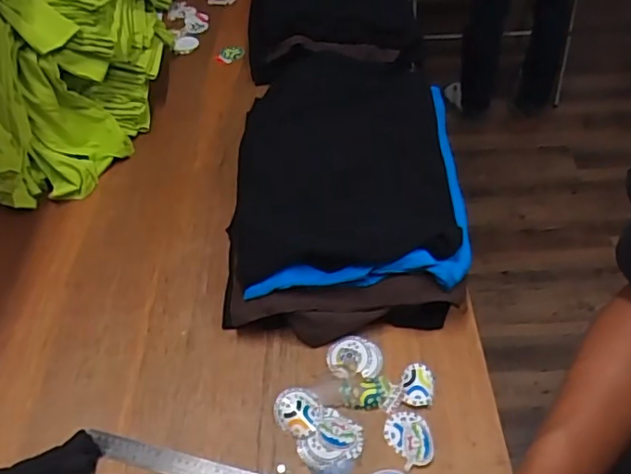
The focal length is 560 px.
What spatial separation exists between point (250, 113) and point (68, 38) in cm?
35.3

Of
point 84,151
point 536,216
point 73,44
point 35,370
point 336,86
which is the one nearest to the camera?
point 35,370

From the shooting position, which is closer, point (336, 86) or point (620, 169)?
point (336, 86)

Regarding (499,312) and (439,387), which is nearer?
(439,387)

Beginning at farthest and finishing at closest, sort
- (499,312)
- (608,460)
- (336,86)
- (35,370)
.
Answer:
(499,312) → (336,86) → (35,370) → (608,460)

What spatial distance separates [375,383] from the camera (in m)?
0.752

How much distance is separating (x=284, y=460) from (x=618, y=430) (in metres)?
0.428

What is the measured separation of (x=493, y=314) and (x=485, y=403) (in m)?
1.031

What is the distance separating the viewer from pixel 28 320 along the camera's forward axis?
0.825 meters

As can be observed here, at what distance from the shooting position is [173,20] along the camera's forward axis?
4.334 ft

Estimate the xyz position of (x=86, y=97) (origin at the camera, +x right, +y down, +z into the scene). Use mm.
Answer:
(-405, -249, 995)

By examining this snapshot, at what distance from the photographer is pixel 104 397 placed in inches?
30.01

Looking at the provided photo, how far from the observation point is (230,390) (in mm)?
761

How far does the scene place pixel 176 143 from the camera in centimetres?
105.8

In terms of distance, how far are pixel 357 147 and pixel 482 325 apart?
31.66 inches

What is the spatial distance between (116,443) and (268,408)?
19.2 centimetres

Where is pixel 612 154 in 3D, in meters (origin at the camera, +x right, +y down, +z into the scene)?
(1.188, -0.333, 2.173)

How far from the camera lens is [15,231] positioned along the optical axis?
0.948 meters

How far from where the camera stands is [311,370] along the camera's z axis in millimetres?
784

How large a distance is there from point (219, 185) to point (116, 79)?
0.915ft

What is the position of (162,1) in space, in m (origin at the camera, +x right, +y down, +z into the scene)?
(-0.364, -0.565, 1.318)

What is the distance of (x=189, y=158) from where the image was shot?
104.1 centimetres

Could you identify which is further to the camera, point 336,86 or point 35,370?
point 336,86
